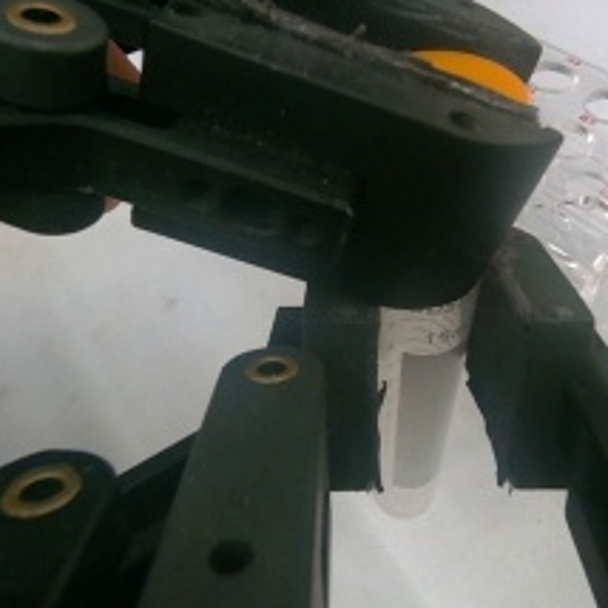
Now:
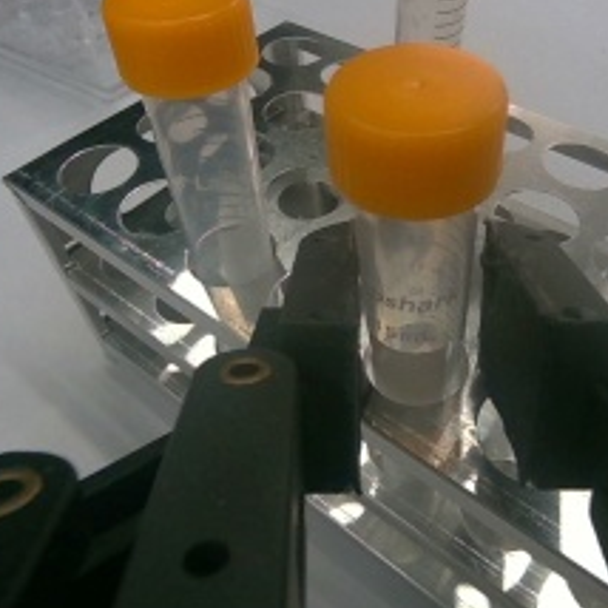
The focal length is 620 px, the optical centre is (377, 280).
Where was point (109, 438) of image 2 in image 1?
out of view
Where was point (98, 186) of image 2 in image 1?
out of view
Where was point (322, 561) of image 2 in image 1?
out of view
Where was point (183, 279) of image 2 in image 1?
out of view
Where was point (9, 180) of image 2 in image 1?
out of view
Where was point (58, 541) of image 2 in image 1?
on the gripper
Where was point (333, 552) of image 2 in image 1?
out of view
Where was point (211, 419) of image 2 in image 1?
on the gripper
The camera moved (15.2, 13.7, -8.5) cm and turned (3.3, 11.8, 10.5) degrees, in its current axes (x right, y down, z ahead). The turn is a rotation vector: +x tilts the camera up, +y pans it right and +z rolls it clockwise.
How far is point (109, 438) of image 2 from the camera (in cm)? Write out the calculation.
Same point in image 1: out of view, so can't triangulate
Depth ~ 18.3 cm
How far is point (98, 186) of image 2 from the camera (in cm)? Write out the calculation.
Same point in image 1: out of view, so can't triangulate
Depth ~ 15.5 cm
